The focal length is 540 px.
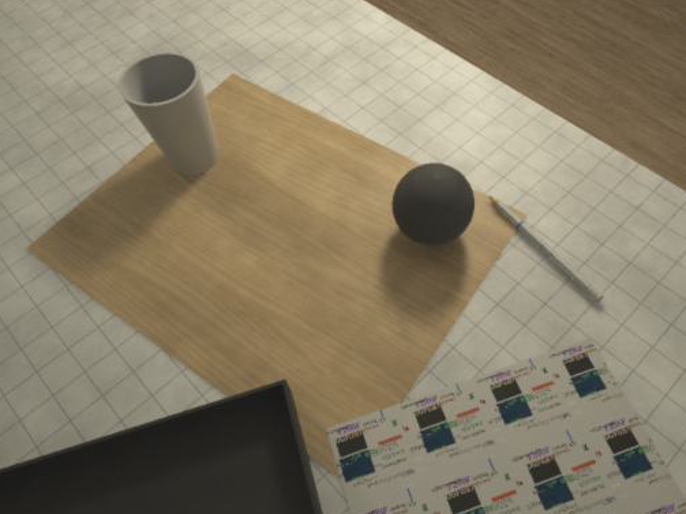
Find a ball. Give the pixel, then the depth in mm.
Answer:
(433, 203), 402 mm

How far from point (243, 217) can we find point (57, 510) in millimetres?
259

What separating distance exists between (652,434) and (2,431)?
1.520ft

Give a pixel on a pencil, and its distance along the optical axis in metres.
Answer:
(548,251), 0.433 metres

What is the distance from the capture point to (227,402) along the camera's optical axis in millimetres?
369

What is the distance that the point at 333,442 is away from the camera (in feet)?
1.221

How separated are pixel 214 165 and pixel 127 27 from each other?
25.4cm

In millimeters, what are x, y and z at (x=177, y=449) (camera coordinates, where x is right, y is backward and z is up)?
(-114, -377, -134)

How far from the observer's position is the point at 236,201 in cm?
49.7

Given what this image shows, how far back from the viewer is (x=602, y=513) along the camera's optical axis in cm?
33.1

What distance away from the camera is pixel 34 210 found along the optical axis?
512 mm

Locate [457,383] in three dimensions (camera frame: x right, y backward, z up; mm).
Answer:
(84, -387, -93)

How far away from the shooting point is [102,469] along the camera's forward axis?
374mm

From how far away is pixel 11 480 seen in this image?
37.0 cm

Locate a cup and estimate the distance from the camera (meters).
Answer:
(173,117), 0.451 meters

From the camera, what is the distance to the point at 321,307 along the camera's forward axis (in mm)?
431
